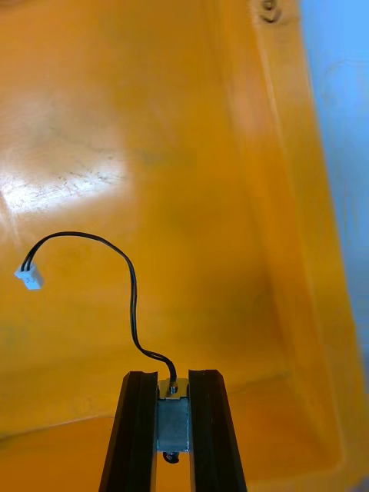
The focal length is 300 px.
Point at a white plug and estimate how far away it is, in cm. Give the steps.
Position in the image: (32, 279)
Endpoints: (24, 283), (37, 270)
Size in pixels = √((37 - 24)² + (283 - 270)²) = 18 px
Real size ≈ 1.3 cm
Distance = focal length × real size / size in pixels = 300 × 1.3 / 18 = 21.7 cm
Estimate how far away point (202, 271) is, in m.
0.195
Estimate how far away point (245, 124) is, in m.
0.169
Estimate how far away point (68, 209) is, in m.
0.188
